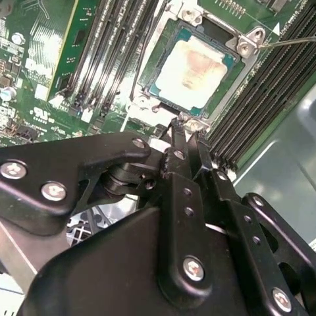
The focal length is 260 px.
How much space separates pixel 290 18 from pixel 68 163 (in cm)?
17.9

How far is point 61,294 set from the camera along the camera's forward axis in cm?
5.0

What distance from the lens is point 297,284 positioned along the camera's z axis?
92 mm

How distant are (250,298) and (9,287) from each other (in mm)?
235

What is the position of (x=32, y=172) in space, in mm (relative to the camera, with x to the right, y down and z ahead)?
(-33, 4, 70)

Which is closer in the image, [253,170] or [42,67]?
[42,67]

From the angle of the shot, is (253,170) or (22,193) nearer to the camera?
(22,193)

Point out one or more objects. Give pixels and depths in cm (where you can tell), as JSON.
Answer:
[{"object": "cpu", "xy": [197, 69], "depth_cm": 18.8}, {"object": "thin wire locking lever", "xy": [312, 38]}]

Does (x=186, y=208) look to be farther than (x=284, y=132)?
No

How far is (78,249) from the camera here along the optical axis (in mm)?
61

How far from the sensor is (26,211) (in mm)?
63

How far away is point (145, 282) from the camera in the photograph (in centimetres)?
6.0

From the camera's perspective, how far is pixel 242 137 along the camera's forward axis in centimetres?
22.6

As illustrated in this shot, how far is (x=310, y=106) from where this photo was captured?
0.20 metres

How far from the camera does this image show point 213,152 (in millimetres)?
233

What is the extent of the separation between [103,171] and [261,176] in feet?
0.54

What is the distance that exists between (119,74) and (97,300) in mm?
173

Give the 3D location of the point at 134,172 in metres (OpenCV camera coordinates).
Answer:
(-0.010, 0.006, 0.110)
